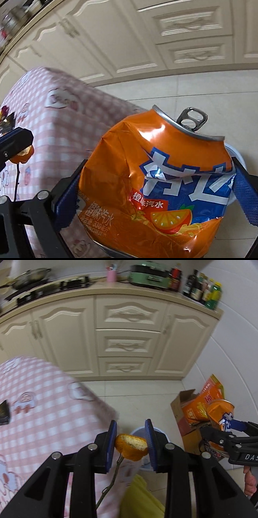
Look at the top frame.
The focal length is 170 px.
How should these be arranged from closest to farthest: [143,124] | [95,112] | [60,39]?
[143,124], [95,112], [60,39]

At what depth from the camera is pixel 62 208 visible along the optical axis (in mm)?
73

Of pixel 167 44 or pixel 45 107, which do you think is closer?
pixel 45 107

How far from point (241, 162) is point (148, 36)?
70.3 centimetres

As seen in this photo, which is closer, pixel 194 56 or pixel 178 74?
pixel 194 56

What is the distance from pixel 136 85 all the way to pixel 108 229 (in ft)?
3.673

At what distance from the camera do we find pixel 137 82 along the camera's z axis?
114.9 centimetres

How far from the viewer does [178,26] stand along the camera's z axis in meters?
0.624

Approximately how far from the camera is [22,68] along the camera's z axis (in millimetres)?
1232

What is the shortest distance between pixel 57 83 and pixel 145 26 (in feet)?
1.896

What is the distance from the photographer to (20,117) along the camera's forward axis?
327 millimetres

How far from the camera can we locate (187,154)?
0.287 feet

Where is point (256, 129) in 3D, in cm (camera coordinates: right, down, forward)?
(63.1, 1.7, 65.5)

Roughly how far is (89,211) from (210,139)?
8.6cm

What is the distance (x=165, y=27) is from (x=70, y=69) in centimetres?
80.3

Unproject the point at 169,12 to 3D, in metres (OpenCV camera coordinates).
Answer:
(0.153, -0.494, 0.566)

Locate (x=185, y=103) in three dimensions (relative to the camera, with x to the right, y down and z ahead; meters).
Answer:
(0.323, -0.150, 0.912)

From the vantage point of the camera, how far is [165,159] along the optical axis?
3.53 inches

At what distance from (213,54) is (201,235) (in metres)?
0.890

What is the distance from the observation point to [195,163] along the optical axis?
86 millimetres

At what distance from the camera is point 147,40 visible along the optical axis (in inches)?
30.10

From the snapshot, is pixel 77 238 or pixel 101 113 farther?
pixel 101 113

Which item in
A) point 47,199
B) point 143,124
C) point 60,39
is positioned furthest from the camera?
point 60,39
